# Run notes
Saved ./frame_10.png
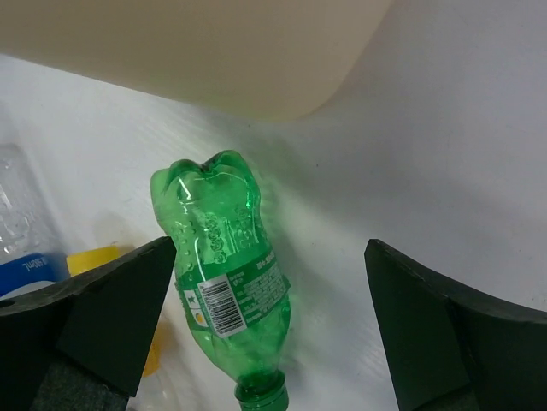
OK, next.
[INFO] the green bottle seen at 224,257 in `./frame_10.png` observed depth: 0.173 m
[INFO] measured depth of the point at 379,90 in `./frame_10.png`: 0.203 m
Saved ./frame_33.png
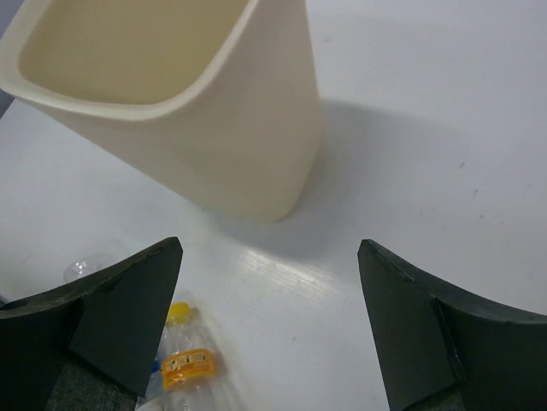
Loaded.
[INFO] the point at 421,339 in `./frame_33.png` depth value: 0.082 m
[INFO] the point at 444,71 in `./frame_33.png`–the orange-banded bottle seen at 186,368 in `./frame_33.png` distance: 0.486 m
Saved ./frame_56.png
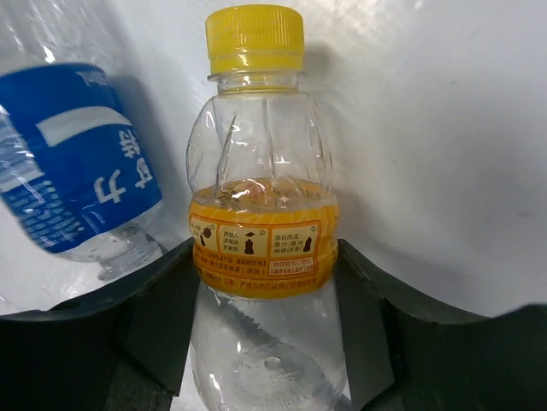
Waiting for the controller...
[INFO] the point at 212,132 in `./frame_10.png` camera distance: 0.227 m
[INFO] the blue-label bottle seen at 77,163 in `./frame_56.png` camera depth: 0.134 m
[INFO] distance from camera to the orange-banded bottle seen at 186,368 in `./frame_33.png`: 0.348 m
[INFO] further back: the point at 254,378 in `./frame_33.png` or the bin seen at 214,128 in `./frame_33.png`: The point at 254,378 in `./frame_33.png`
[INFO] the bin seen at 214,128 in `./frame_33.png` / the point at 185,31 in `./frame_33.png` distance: 0.218 m
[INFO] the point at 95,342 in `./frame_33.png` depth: 0.084 m
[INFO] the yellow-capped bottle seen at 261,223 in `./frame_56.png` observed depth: 0.102 m
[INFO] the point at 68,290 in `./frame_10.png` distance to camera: 0.087 m
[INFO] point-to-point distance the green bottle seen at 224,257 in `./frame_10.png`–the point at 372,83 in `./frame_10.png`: 0.135 m
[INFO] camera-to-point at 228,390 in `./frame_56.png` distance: 0.112 m
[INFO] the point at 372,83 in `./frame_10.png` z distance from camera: 0.203 m
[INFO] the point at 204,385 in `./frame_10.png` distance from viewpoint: 0.249 m
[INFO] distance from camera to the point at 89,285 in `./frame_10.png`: 0.091 m
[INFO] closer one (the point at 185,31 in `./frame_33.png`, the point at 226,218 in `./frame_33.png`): The point at 185,31 in `./frame_33.png`
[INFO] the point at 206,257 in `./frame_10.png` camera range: 0.172 m
